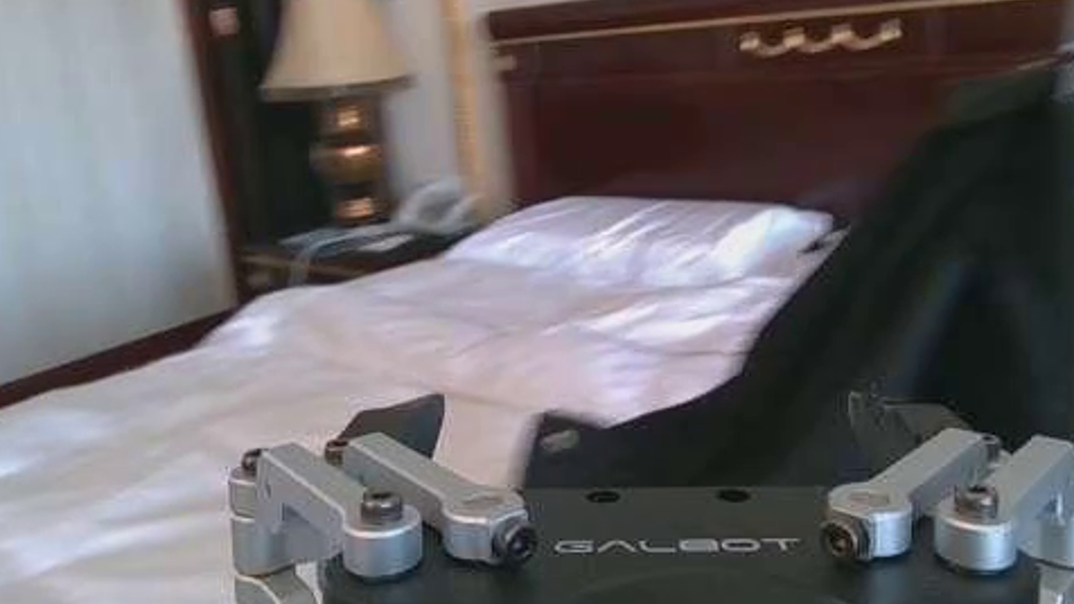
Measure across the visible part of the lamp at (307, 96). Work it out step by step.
Real size: about 35.7 cm
Edge pixels: (262, 89), (377, 107)
Size in pixels = sqrt((377 - 262)^2 + (107 - 89)^2) = 116 px
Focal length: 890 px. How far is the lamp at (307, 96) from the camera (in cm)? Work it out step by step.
Depth = focal length * real size / size in pixels = 890 * 35.7 / 116 = 273.9 cm
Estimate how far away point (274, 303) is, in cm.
179.8
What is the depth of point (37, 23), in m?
3.228
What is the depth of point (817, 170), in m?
2.047
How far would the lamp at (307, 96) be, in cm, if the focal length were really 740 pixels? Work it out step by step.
Depth = focal length * real size / size in pixels = 740 * 35.7 / 116 = 227.7 cm
